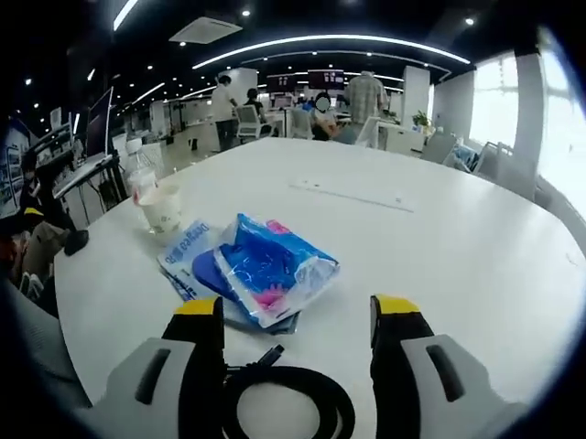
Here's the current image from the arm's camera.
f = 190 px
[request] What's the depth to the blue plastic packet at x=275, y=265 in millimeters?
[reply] 186 mm
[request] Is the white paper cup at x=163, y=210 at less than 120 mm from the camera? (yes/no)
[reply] no
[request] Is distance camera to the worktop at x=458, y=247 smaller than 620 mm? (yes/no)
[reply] yes
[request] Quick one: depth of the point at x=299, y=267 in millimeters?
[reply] 148 mm
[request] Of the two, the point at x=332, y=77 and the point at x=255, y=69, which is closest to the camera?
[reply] the point at x=332, y=77
